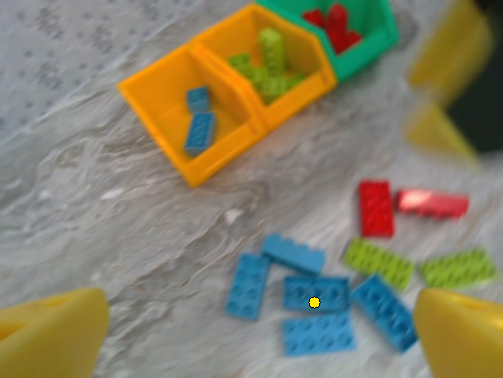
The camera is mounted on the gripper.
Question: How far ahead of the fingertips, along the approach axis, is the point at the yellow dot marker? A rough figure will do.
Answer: 151 millimeters

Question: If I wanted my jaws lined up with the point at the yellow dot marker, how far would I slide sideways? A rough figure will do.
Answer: right by 54 millimeters

